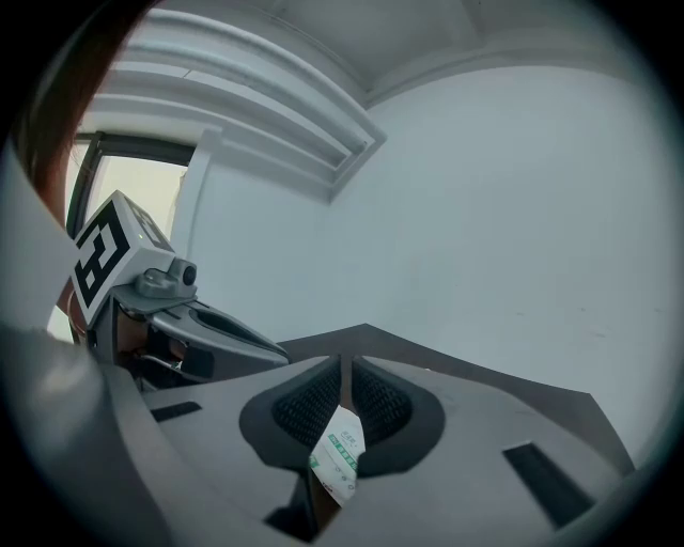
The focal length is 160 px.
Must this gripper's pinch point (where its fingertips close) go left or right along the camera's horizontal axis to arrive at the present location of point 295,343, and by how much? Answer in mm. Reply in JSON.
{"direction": "left", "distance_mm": 199}

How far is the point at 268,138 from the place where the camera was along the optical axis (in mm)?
969

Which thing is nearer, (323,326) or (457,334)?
(457,334)

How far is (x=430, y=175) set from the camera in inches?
30.86

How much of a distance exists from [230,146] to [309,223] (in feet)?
2.770

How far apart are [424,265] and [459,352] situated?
460 millimetres

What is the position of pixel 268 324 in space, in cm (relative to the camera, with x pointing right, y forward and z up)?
(-58.3, 115.1, -37.2)

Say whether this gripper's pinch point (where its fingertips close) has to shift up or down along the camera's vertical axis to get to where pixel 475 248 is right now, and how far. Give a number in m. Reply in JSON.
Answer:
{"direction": "up", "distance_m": 0.181}

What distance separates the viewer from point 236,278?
38.60 inches

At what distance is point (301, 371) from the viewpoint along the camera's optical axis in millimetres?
82

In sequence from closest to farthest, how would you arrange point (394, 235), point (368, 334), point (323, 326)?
point (368, 334), point (394, 235), point (323, 326)

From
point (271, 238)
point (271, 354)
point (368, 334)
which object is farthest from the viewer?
point (271, 238)

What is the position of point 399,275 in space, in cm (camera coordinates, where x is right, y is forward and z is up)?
(30.9, 89.2, 0.4)

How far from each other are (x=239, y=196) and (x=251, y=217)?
0.563ft

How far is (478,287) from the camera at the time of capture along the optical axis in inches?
23.88

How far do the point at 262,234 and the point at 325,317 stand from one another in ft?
2.664

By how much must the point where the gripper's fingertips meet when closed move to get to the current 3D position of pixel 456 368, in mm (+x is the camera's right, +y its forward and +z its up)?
(469, 429, -327)

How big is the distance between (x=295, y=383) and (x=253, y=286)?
46.20 inches

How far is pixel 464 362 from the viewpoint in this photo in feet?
1.884

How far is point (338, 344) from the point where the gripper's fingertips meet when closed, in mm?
632

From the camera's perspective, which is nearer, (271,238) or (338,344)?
(338,344)

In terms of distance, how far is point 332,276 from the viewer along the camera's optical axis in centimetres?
128.8

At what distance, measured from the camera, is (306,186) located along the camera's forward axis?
4.108 feet

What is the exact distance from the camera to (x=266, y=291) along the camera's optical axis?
1.124 metres

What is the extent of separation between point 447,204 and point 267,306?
132.8 cm

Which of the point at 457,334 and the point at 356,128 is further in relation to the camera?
the point at 356,128

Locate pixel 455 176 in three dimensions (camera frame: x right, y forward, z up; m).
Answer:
(0.592, 0.683, 0.529)
